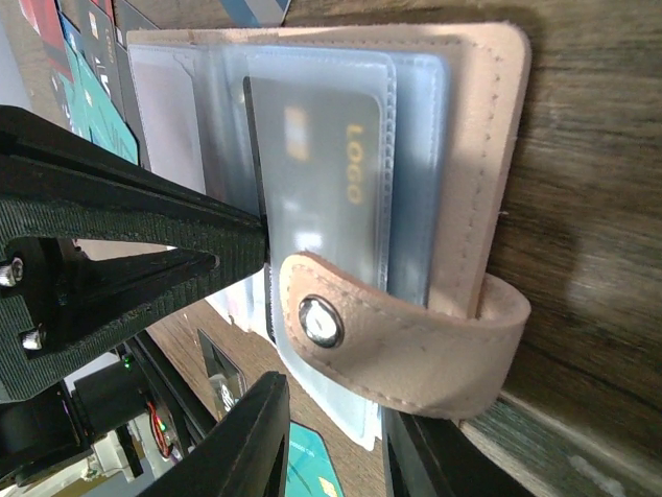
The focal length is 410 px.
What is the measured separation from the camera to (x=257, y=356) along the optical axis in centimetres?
18.1

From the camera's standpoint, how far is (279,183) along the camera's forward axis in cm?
10.5

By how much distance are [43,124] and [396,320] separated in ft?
0.358

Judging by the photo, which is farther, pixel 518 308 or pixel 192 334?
pixel 192 334

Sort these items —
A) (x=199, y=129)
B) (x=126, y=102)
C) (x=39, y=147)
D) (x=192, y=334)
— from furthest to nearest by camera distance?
(x=192, y=334) → (x=126, y=102) → (x=199, y=129) → (x=39, y=147)

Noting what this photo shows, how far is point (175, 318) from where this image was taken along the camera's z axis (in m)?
0.275

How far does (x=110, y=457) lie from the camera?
1.233 m

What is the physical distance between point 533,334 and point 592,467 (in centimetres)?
2.6

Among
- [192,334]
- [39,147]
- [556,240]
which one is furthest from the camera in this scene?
[192,334]

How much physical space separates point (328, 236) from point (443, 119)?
39 mm

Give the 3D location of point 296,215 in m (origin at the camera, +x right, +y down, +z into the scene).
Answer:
(-0.009, -0.008, 0.104)

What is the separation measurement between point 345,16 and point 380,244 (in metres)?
0.046

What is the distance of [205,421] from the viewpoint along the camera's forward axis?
12.88 inches

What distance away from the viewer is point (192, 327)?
0.248 meters

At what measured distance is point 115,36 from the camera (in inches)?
7.31

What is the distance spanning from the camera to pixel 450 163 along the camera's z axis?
6.8 centimetres

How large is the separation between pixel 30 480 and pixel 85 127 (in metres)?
0.311

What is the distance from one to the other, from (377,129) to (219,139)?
6.4 cm

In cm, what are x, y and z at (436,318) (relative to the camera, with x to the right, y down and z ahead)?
(1.6, 1.1, 6.3)

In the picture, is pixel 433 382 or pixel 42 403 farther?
pixel 42 403

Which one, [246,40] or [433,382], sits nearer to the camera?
[433,382]

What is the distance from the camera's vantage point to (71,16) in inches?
9.04

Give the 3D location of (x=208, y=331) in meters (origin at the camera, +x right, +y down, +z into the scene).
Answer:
(-0.068, 0.046, 0.225)
